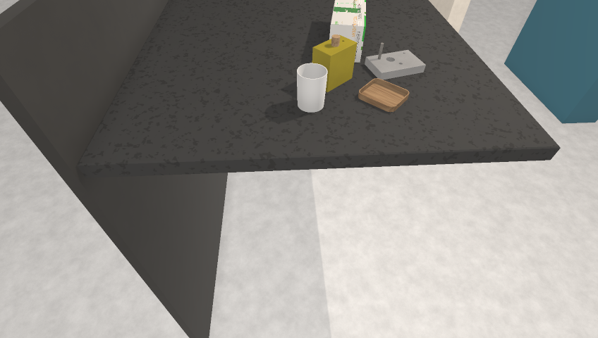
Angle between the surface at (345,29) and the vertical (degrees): 0
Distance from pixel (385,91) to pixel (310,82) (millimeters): 159
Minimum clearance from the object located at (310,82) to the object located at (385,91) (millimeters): 64
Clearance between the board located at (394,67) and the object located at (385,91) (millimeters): 12
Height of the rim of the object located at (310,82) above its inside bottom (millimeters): 57
